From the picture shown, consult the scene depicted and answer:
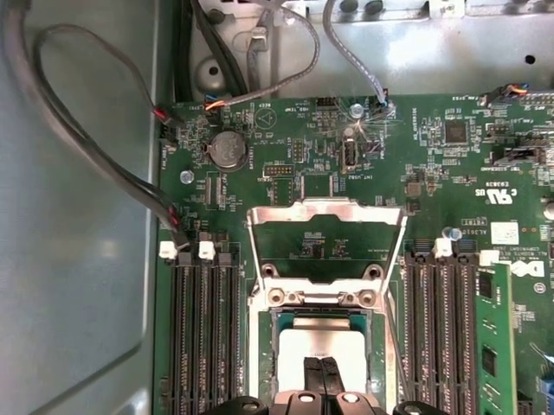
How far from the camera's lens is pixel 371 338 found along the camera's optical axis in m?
0.176

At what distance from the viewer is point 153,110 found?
16.7cm

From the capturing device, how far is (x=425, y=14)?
204 mm

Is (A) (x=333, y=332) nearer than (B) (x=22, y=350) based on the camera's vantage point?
No

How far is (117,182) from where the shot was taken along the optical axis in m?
0.123

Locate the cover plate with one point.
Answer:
(326, 211)

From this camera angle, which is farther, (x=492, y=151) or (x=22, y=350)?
(x=492, y=151)

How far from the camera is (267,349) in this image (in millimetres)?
181

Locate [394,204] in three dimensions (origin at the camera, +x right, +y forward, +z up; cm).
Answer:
(6.1, 18.1, 0.3)

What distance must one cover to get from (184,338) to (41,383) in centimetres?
7.8

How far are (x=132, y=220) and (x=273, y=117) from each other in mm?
93

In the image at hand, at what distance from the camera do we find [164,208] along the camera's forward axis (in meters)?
0.149

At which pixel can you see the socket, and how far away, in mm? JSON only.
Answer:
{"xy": [260, 364], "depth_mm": 181}

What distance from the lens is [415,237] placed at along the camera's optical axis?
179 millimetres

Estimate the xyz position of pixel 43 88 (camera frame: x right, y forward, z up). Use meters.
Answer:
(-0.069, 0.101, 0.036)

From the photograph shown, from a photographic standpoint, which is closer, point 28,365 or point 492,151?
point 28,365

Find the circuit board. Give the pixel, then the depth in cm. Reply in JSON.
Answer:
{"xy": [286, 146], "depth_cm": 19.0}

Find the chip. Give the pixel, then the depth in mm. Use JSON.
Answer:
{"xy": [294, 354], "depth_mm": 171}

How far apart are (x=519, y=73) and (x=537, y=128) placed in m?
0.039

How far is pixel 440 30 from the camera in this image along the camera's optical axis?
202 mm

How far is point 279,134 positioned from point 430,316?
12.4cm
